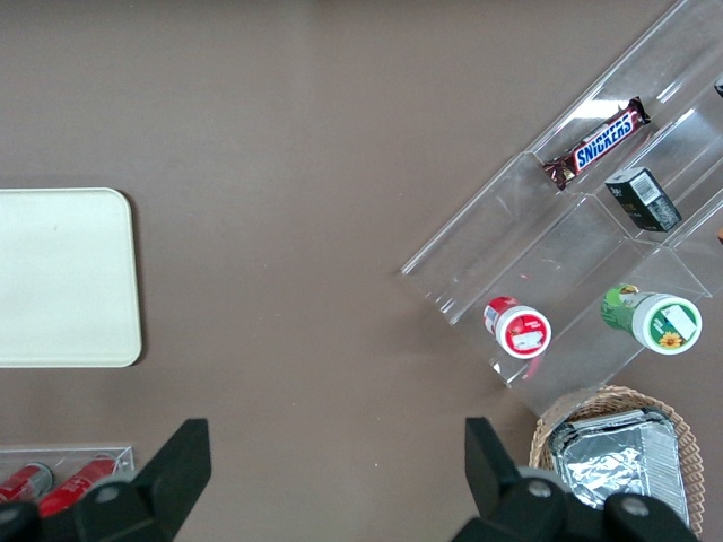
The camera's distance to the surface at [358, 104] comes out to 58.7 cm.
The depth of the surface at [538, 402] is 59.9 cm.
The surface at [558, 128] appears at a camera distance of 57.7 cm.
